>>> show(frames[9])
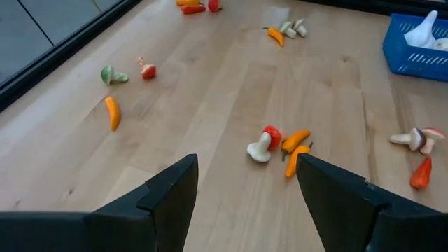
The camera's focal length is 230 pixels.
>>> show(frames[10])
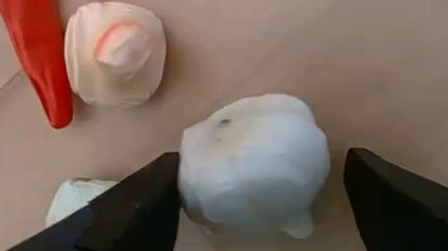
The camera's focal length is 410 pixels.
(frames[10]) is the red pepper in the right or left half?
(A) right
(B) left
B
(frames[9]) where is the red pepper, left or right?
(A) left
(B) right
B
